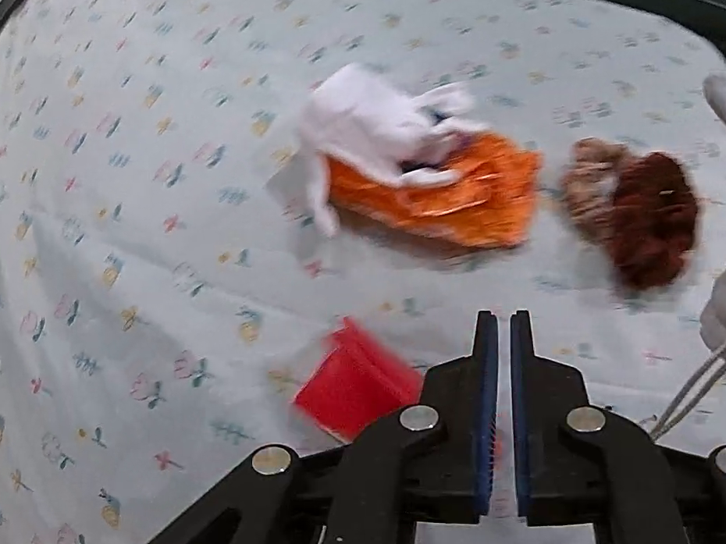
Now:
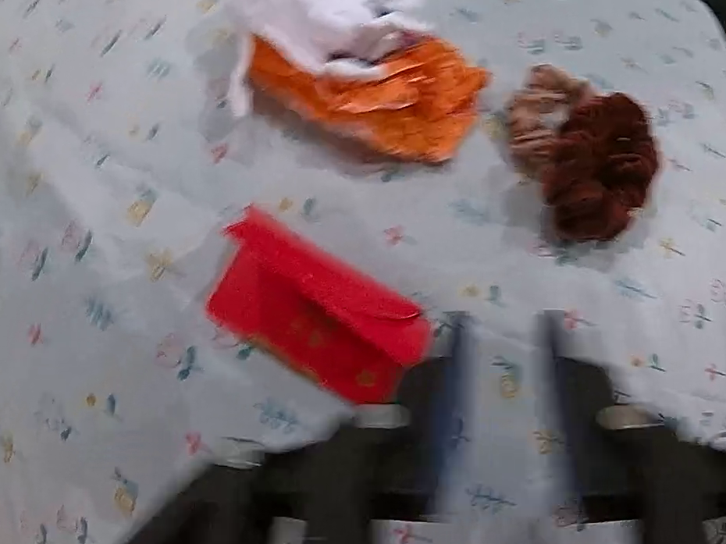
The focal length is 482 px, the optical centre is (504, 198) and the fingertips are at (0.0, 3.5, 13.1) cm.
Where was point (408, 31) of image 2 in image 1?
[466, 133]
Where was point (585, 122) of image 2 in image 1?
[634, 186]
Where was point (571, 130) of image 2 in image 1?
[623, 196]
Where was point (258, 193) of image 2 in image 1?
[360, 300]
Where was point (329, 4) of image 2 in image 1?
[390, 118]
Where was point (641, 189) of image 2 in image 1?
[689, 233]
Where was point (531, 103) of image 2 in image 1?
[583, 177]
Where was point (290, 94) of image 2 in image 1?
[369, 205]
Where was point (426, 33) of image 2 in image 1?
[483, 132]
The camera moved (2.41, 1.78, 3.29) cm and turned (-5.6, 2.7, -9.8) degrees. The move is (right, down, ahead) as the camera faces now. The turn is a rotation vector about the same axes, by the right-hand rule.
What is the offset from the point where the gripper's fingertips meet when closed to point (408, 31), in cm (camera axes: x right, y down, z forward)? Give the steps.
Match in image 1: (466, 133)
Lens distortion: too large to triangulate
Estimated depth ≈ 22.9 cm
Right of the camera ≈ -4.8 cm
Down from the camera ≈ -8.4 cm
Offset = (right, down, depth) - fingertips = (-4.8, -8.4, 22.9) - (0.0, 3.5, 13.1) = (-4.8, -11.9, 9.8) cm
Would the fingertips close on that exact spot? no
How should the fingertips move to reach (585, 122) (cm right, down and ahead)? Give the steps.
Match in image 1: (634, 186)
Lens distortion: small
With the camera's turn undone = (634, 186) rotated by (5.6, -2.7, 9.8) degrees = (615, 160)
Disparity in y = 160 - 122 = 38 px
Pixels from centre = 160 - 198 = -38 px
Depth = (focal length · move down - pixels from centre · move ahead) / disparity = (482 · 1.78 - (-38) · 3.29) / 38 = (857.96 - (-125.02)) / 38 = 982.98 / 38 = 25.9 cm
Right of the camera ≈ 4.5 cm
Down from the camera ≈ -4.2 cm
Offset = (right, down, depth) - fingertips = (4.5, -4.2, 25.9) - (0.0, 3.5, 13.1) = (4.5, -7.7, 12.8) cm
Would the fingertips close on that exact spot? no
